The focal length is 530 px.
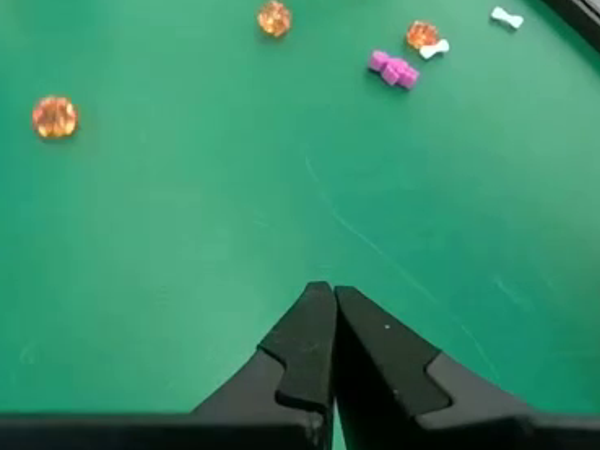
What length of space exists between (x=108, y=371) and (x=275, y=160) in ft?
0.484

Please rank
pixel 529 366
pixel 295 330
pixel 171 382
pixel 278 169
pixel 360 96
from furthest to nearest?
pixel 360 96, pixel 278 169, pixel 529 366, pixel 171 382, pixel 295 330

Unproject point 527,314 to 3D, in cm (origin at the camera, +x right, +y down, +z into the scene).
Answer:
(11.9, 4.7, 28.0)

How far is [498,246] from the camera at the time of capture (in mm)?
303

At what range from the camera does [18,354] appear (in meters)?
0.217

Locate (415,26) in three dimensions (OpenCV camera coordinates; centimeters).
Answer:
(8.8, -15.1, 40.0)

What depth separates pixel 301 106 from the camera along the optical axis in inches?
13.27

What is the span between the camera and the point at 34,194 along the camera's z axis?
263 mm

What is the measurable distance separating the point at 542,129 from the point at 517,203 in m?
0.080

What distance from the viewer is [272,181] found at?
0.976 feet

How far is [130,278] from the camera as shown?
0.812 ft

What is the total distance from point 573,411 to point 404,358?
0.226 meters

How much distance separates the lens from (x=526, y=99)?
388 millimetres

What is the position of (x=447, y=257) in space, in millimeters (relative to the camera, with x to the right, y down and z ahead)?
(81, 18, 292)

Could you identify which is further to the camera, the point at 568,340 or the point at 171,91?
the point at 171,91

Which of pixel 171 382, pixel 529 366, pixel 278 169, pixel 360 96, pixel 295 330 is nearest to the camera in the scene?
pixel 295 330

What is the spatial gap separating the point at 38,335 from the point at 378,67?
0.270 m

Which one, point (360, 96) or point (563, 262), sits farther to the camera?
point (360, 96)

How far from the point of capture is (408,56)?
0.390 metres

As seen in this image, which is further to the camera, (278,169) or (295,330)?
(278,169)

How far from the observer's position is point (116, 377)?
0.722 ft

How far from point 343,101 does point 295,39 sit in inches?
2.61
